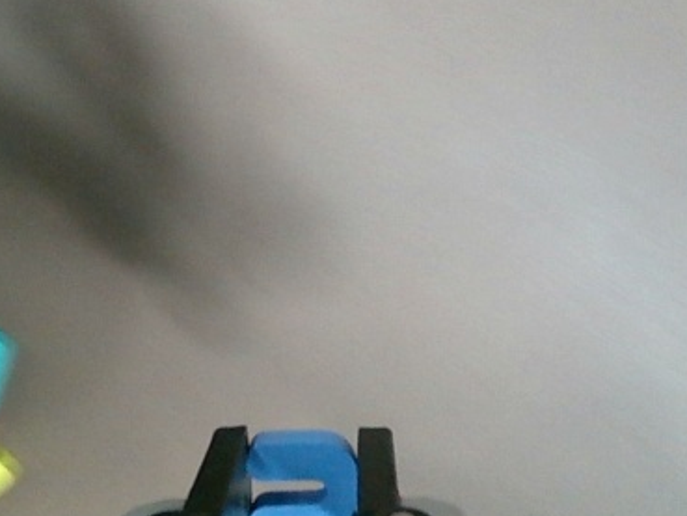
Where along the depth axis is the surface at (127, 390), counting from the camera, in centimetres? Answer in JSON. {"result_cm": 28.3}
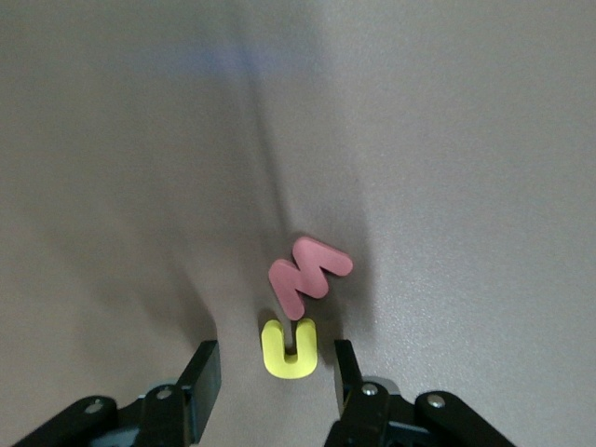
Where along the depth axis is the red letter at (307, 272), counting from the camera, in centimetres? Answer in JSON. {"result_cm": 15.0}
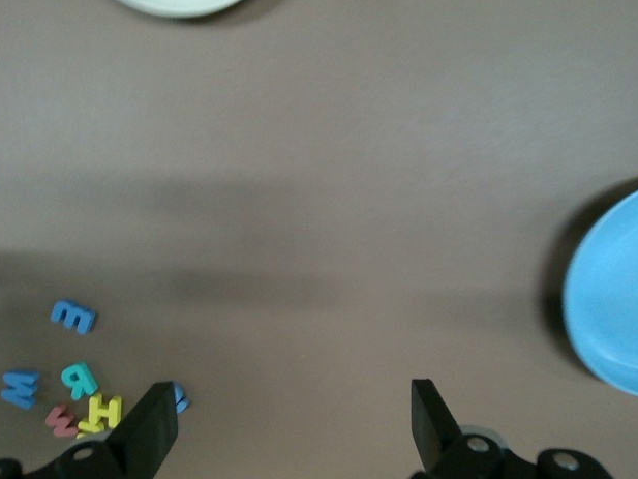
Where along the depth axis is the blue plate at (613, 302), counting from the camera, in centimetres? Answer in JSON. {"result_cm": 34.7}
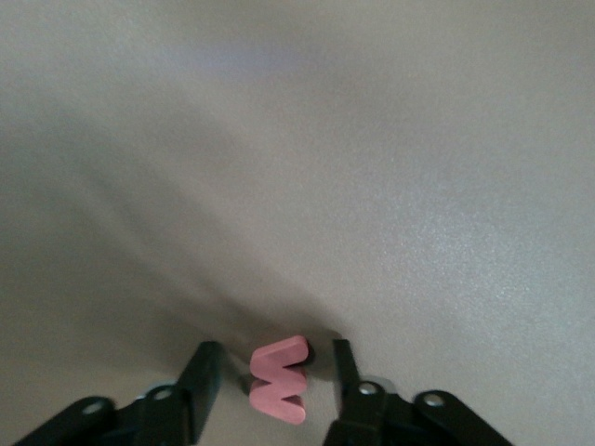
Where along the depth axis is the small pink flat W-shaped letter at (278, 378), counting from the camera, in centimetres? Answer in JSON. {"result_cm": 15.2}
